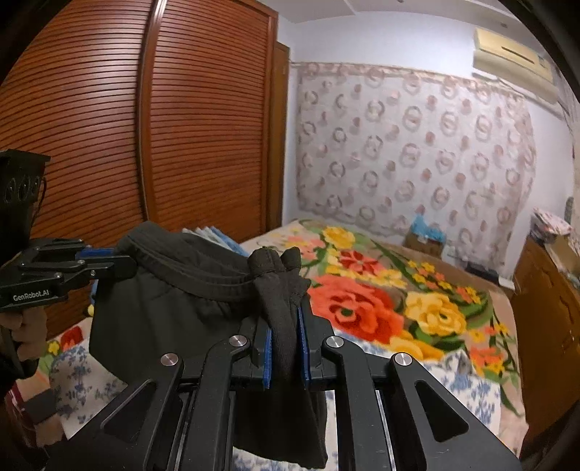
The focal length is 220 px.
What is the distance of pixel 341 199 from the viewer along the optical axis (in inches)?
79.79

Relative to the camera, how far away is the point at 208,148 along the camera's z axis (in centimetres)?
88.9

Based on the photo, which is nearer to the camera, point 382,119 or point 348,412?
point 348,412

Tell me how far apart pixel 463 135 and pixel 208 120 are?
5.863ft

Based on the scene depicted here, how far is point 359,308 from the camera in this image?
77.7 cm

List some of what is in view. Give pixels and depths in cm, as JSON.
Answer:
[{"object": "pants", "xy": [174, 312], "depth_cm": 14.5}, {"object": "slatted wooden wardrobe", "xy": [109, 145], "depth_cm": 55.0}, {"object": "floral blanket", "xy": [381, 301], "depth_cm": 81.1}]

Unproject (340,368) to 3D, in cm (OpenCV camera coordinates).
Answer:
(2.0, 4.4, 6.6)

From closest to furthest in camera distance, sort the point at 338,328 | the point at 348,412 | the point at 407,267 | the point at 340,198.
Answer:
the point at 348,412 < the point at 338,328 < the point at 407,267 < the point at 340,198

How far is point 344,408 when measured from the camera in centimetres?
5.0

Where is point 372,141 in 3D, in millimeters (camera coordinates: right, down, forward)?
(752, -838, 1663)

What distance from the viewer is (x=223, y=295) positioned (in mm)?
141

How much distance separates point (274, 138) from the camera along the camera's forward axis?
1.225m

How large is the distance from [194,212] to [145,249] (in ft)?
2.747

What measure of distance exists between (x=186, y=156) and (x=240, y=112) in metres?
0.373

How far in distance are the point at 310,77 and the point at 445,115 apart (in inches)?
50.57

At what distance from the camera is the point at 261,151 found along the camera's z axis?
46.25 inches

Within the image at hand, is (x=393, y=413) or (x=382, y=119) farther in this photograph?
(x=382, y=119)

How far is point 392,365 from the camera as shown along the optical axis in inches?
2.51
